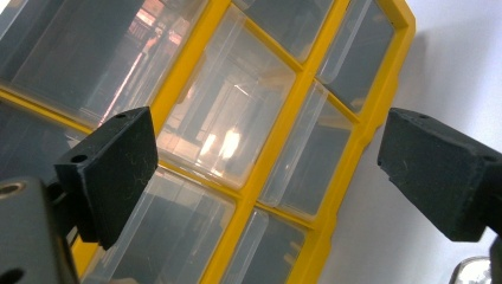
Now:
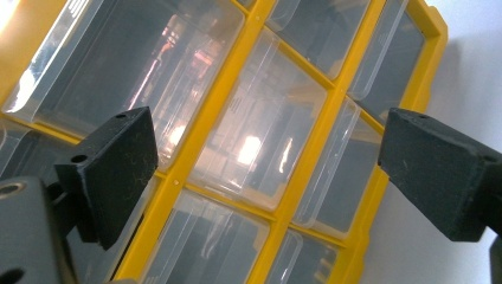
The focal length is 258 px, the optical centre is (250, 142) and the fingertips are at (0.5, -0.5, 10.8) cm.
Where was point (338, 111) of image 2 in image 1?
[305, 94]
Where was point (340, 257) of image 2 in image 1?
[307, 238]
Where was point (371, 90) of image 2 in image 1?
[339, 74]
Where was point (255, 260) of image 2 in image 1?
[220, 238]
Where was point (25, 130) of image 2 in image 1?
out of view
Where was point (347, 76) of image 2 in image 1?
[316, 59]
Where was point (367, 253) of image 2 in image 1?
[334, 235]
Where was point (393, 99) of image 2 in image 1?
[362, 87]
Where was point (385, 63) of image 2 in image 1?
[353, 49]
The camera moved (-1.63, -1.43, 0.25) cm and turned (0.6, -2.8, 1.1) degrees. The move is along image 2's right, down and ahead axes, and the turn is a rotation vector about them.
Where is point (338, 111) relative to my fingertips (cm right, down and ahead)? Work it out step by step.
Same point in image 1: (305, 94)
Lens distortion: small
Corrected for the turn = (305, 94) rotated by (-0.6, 2.8, -1.1) degrees = (317, 95)
Parallax in x = 317 - 338 = -21 px
Pixels from centre = 317 - 250 = 67 px
Depth = (focal length * move right - pixels from centre * move ahead) / parallax = (258 * (-1.63) - 67 * 0.25) / (-21) = (-420.54 - 16.75) / (-21) = -437.29 / (-21) = 20.8 cm
Right of the camera = (x - centre x) * depth / focal length = (338 - 250) * 20.8 / 258 = 7.1 cm
Down from the camera = (y - centre y) * depth / focal length = (111 - 142) * 20.8 / 258 = -2.5 cm
From the fingertips = (right, down, depth) - fingertips = (7.1, -2.5, 20.8) - (0.5, -0.5, 10.8) = (6.6, -2.0, 10.0) cm
Between the fingers? no
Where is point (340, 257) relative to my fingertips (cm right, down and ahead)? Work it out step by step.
Same point in image 1: (307, 238)
Lens distortion: small
Corrected for the turn = (307, 238) rotated by (-0.6, 2.8, -1.1) degrees = (323, 241)
Parallax in x = 323 - 340 = -17 px
Pixels from centre = 323 - 250 = 73 px
Depth = (focal length * move right - pixels from centre * move ahead) / parallax = (258 * (-1.63) - 73 * 0.25) / (-17) = (-420.54 - 18.25) / (-17) = -438.79 / (-17) = 25.8 cm
Right of the camera = (x - centre x) * depth / focal length = (340 - 250) * 25.8 / 258 = 9.0 cm
Down from the camera = (y - centre y) * depth / focal length = (257 - 142) * 25.8 / 258 = 11.5 cm
From the fingertips = (right, down, depth) - fingertips = (9.0, 11.5, 25.8) - (0.5, -0.5, 10.8) = (8.5, 12.0, 15.0) cm
Between the fingers? no
